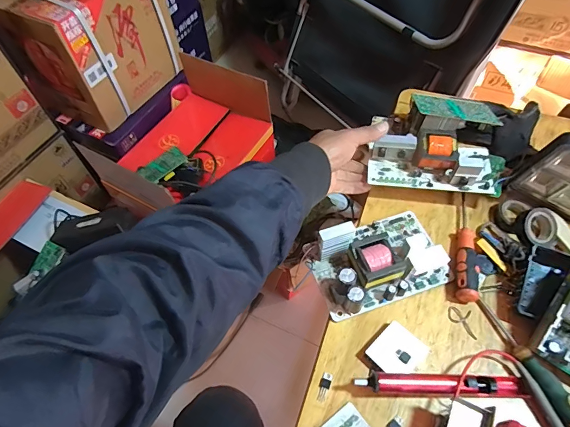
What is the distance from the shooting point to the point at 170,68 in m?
1.05

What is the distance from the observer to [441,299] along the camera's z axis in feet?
1.52

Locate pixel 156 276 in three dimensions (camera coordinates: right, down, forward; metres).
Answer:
(-0.094, 0.046, 0.270)

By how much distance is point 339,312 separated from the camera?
455 mm

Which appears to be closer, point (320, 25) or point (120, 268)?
point (120, 268)

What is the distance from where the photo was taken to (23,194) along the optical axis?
902 millimetres

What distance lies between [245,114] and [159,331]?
0.85 m

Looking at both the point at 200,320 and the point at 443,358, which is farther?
the point at 443,358

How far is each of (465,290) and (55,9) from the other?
2.964 ft

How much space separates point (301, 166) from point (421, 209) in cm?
21.6

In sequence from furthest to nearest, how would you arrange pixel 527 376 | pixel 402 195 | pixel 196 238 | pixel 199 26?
pixel 199 26 > pixel 402 195 > pixel 527 376 > pixel 196 238

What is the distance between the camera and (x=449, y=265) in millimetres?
482

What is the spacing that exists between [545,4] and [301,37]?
663mm

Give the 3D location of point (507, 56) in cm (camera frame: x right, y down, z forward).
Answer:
(68.5, -48.4, 117.2)

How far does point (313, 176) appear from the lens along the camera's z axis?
42.7cm

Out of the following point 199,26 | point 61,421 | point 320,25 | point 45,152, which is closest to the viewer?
point 61,421

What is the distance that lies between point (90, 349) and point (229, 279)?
116 millimetres

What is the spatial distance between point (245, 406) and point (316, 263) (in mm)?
209

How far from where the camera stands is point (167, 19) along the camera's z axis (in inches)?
38.39

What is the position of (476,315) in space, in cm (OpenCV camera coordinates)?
(22.8, 12.2, 45.3)

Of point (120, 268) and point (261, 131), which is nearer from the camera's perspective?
point (120, 268)

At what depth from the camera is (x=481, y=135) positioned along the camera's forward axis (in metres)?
0.60

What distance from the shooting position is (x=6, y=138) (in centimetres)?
86.8
